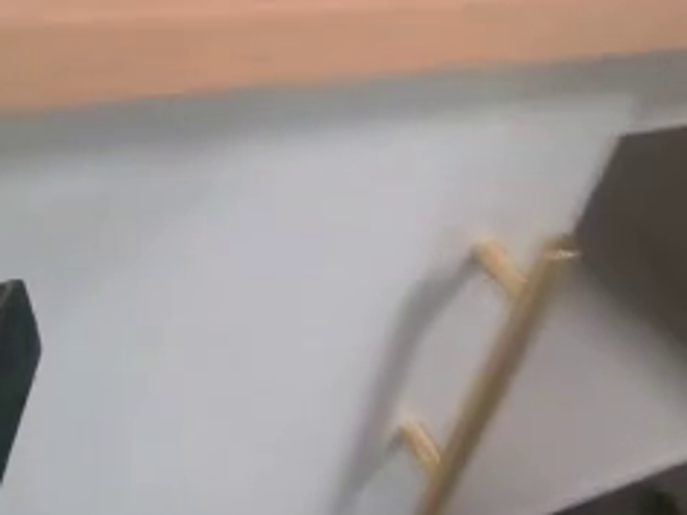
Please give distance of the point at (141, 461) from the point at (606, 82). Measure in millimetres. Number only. 187
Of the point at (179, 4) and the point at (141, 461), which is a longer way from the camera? point at (141, 461)
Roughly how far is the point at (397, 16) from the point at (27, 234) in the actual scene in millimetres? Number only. 96
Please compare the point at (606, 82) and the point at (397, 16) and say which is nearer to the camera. point at (397, 16)
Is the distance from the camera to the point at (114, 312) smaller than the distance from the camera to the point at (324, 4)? nope
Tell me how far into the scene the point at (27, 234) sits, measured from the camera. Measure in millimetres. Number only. 217
